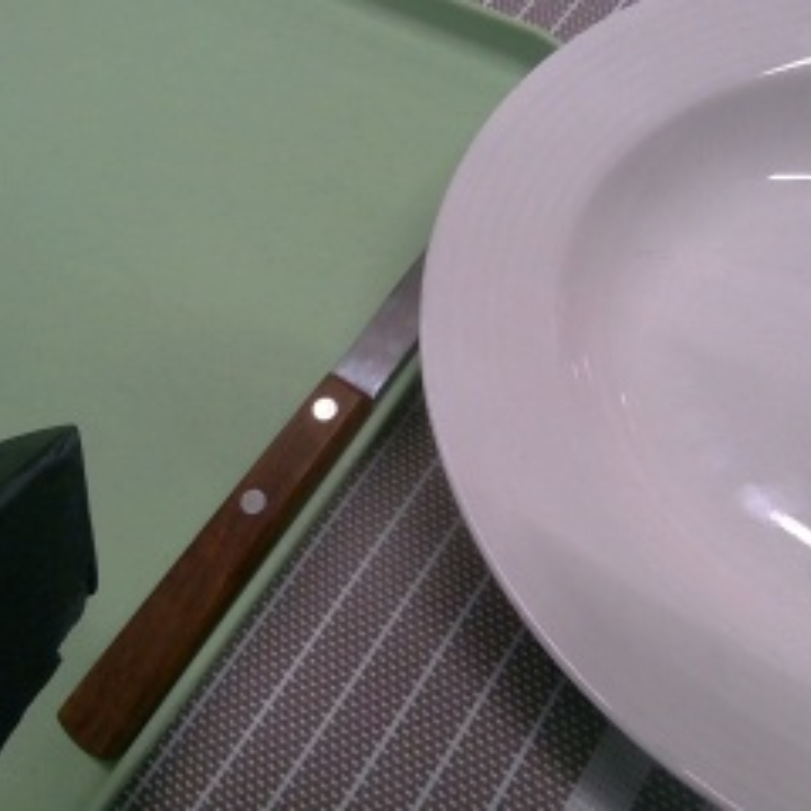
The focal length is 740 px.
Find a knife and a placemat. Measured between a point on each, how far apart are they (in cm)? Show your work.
Knife: at (123, 687), depth ≈ 15.2 cm
Placemat: at (383, 701), depth ≈ 16.0 cm
Offset in the image plane ≈ 5.4 cm
Depth offset = 16.0 - 15.2 = 0.8 cm
Distance = √(offset in the image plane² + depth offset²) = √(5.4² + 0.8²) = 5.5 cm
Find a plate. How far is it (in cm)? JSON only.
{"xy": [765, 244], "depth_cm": 18.8}
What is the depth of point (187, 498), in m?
0.18
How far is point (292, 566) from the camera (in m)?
0.17
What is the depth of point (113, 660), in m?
0.15
